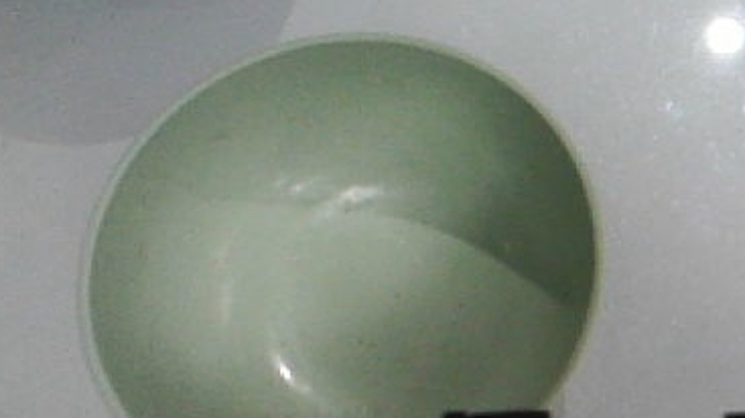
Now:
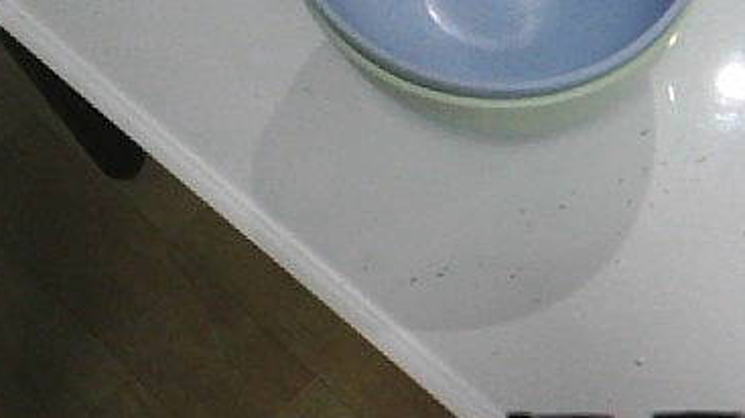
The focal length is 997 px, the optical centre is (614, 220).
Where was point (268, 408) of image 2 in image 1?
out of view
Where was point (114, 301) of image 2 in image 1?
hidden
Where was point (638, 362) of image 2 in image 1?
out of view
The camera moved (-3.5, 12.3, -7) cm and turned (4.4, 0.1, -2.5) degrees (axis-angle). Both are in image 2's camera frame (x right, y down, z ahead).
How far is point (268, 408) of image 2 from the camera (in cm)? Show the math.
Match in image 1: out of view, so can't triangulate
Depth ≈ 104.8 cm
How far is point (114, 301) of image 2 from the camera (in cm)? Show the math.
Match in image 1: hidden, so can't triangulate
Depth ≈ 108.7 cm
